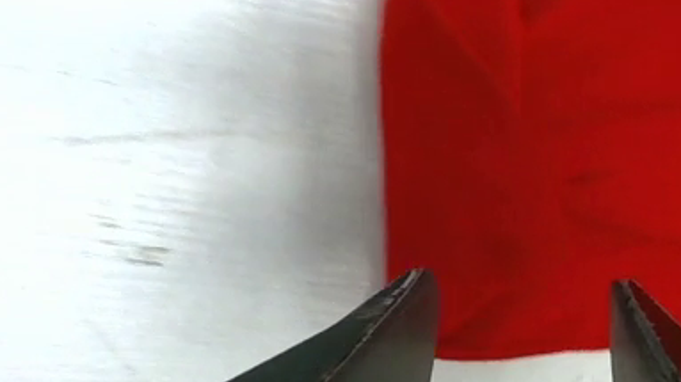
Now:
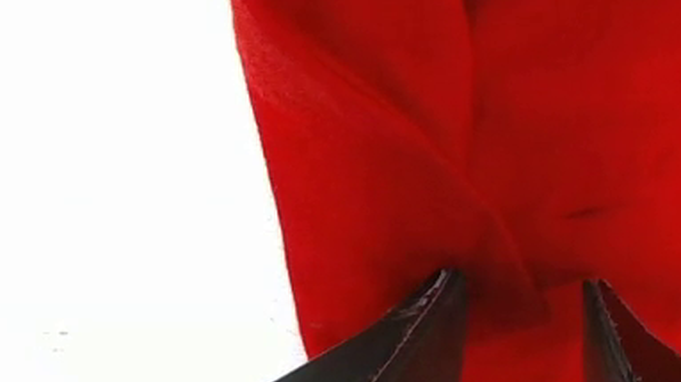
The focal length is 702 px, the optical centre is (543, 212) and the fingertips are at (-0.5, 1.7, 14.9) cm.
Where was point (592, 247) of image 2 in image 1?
[583, 202]
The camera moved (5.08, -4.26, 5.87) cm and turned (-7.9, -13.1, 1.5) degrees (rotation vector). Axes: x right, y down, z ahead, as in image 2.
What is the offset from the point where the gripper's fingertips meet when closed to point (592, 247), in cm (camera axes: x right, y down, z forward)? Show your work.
Same point in image 1: (583, 202)
Lens distortion: small
With the camera's turn undone = (583, 202) rotated by (7.9, 13.1, -1.5) degrees = (749, 98)
Disparity in x = 749 - 592 = 157 px
Pixels from centre = 749 - 543 = 206 px
Depth = (focal length * move right - pixels from centre * move ahead) / disparity = (702 * 5.08 - 206 * 5.87) / 157 = (3566.16 - 1209.22) / 157 = 2356.94 / 157 = 15.0 cm
Right of the camera = (x - centre x) * depth / focal length = (592 - 543) * 15.0 / 702 = 1.0 cm
Down from the camera = (y - centre y) * depth / focal length = (247 - 212) * 15.0 / 702 = 0.7 cm
Offset = (right, down, depth) - fingertips = (1.0, 0.7, 15.0) - (-0.5, 1.7, 14.9) = (1.5, -1.0, 0.1) cm
Between the fingers? maybe
